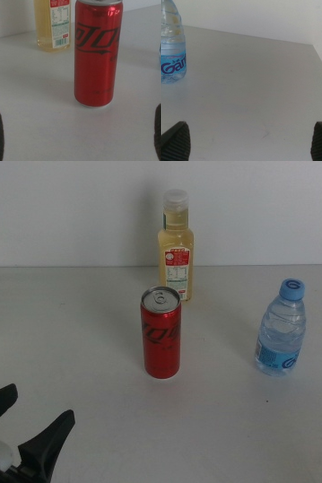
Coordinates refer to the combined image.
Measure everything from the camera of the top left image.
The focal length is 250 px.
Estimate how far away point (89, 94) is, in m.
0.333
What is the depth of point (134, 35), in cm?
56.8
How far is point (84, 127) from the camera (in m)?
0.315
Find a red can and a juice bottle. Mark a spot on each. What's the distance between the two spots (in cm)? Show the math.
Red can: at (97, 47), depth ≈ 29.3 cm
Juice bottle: at (51, 9), depth ≈ 44.5 cm
Difference in the image plane ≈ 10.2 cm
Depth difference = 44.5 − 29.3 = 15.2 cm
Straight-line distance = √(difference in the image plane² + depth difference²) = √(10.2² + 15.2²) = 18.3 cm
